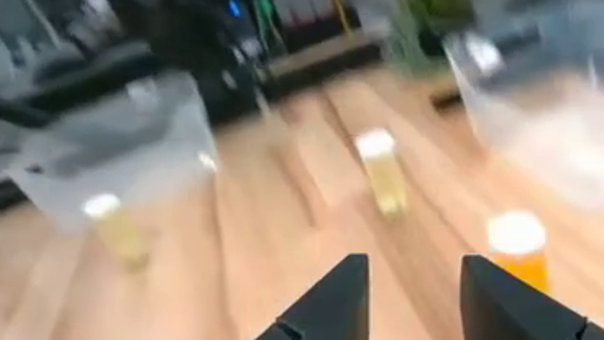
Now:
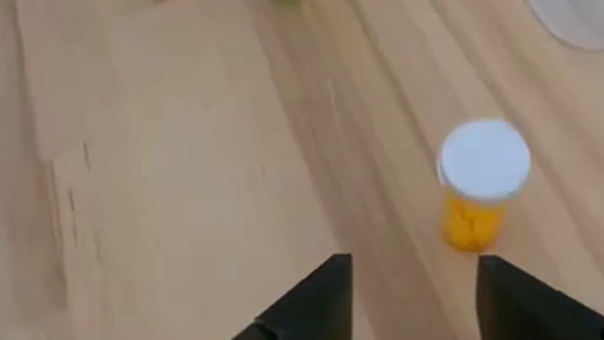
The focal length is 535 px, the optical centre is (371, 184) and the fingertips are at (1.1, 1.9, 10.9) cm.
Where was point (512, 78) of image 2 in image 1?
[555, 237]
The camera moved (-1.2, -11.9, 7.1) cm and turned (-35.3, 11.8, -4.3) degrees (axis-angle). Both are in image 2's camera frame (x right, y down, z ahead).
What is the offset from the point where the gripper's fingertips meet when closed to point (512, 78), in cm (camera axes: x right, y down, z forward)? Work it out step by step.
In image 1: (555, 237)
Lens distortion: small
Without the rotation = (555, 237) rotated by (35.3, -11.8, 4.3) degrees = (460, -103)
Disparity in y = -103 - 78 = -181 px
Pixels from centre = -103 - 184 = -287 px
Depth = (focal length * move down - pixels from centre * move ahead) / disparity = (535 * (-11.9) - (-287) * 7.1) / (-181) = (-6366.5 - (-2037.7)) / (-181) = -4328.8 / (-181) = 23.9 cm
Right of the camera = (x - centre x) * depth / focal length = (512 - 371) * 23.9 / 535 = 6.3 cm
Down from the camera = (y - centre y) * depth / focal length = (78 - 184) * 23.9 / 535 = -4.7 cm
From the fingertips = (right, down, depth) - fingertips = (6.3, -4.7, 23.9) - (1.1, 1.9, 10.9) = (5.2, -6.6, 13.0) cm
Between the fingers? no
